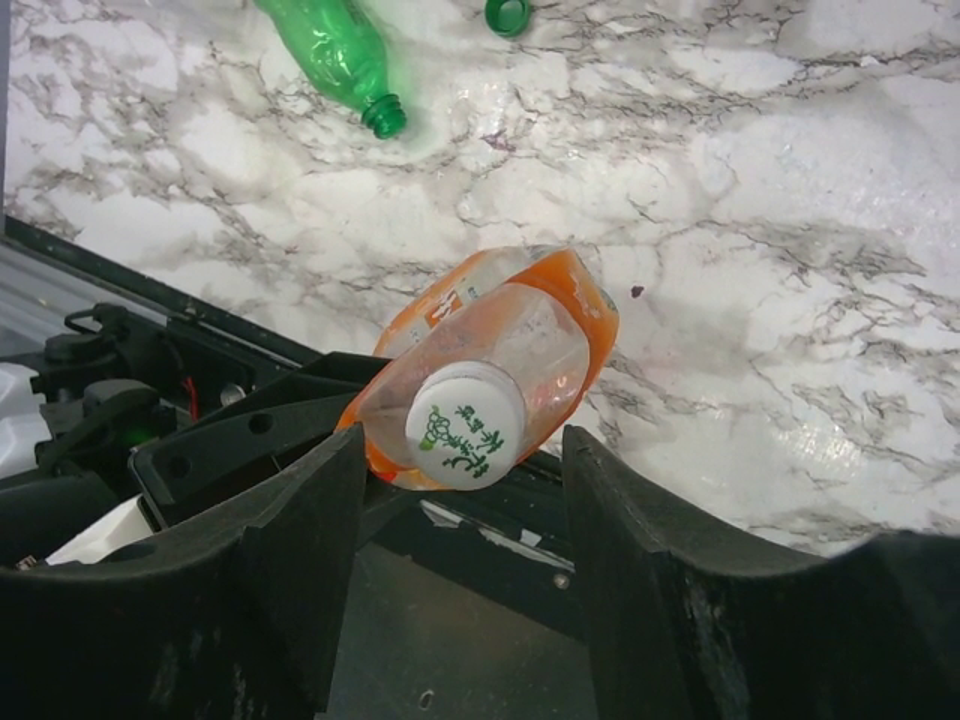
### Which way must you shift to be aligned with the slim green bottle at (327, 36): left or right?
left

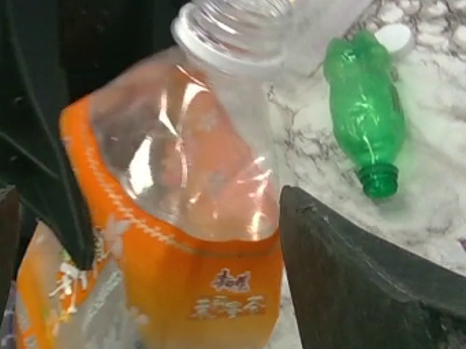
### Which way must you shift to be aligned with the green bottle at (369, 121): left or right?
right

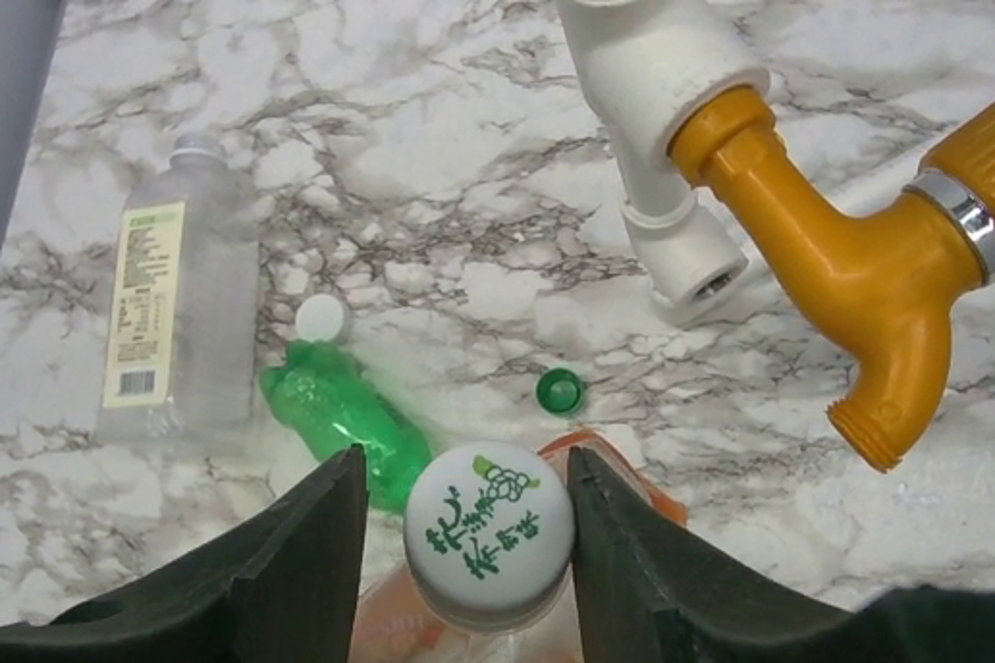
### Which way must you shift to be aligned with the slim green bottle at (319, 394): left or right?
left

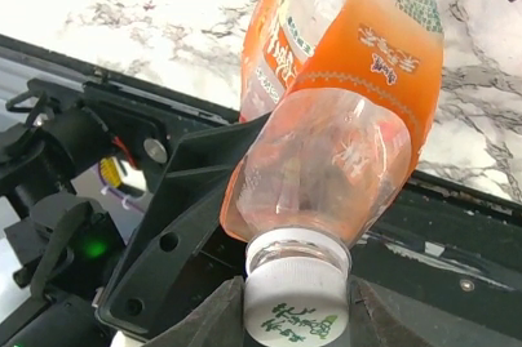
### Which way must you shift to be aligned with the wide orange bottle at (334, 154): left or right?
right

